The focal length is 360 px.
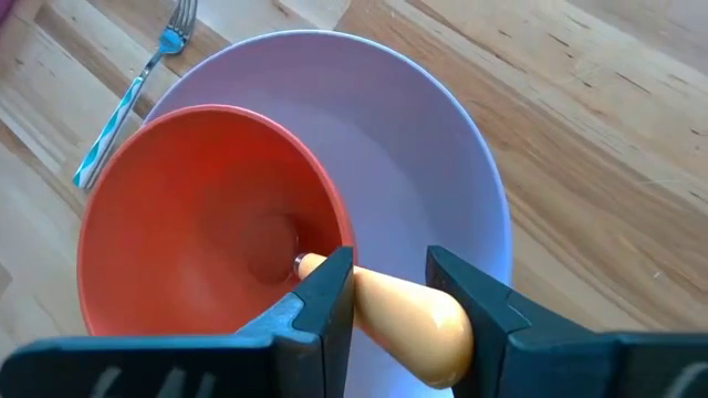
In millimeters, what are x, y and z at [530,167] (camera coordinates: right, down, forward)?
(99, -19, 208)

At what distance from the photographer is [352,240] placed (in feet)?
0.497

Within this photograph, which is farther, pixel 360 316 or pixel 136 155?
pixel 136 155

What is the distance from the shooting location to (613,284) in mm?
193

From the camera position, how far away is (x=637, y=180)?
0.634ft

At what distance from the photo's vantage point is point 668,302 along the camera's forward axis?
186 mm

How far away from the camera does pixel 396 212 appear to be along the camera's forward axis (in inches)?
8.89

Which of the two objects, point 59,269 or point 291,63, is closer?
point 291,63

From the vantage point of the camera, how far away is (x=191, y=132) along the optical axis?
18.1 centimetres

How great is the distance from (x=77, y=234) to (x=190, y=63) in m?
0.170

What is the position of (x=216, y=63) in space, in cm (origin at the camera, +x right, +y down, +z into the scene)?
(-9.1, -8.7, 22.7)

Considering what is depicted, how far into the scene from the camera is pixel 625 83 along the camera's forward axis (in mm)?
198

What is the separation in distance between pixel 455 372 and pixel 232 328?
0.185m

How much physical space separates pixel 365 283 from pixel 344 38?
6.60 inches

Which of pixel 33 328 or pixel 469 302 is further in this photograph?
pixel 33 328

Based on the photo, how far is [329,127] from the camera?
0.239m

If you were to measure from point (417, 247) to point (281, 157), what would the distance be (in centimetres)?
9.7

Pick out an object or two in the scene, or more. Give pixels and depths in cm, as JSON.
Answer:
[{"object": "wooden-handled spoon", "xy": [412, 315], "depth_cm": 7.9}]
